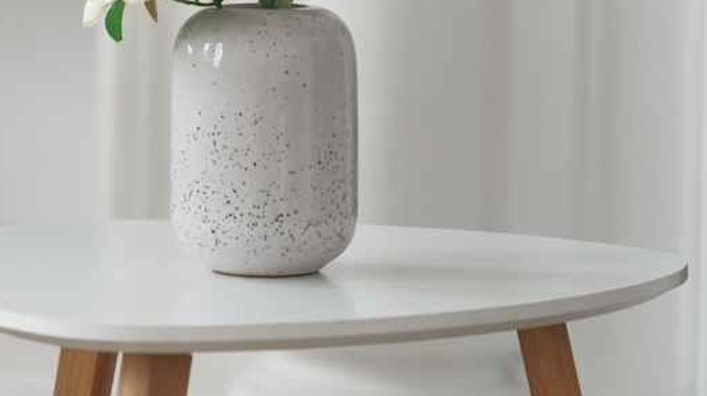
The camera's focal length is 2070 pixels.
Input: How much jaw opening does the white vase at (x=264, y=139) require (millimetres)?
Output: approx. 103 mm
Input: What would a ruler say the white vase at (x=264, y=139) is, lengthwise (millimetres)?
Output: approx. 150 mm
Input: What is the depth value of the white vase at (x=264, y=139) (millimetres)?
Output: approx. 1174 mm
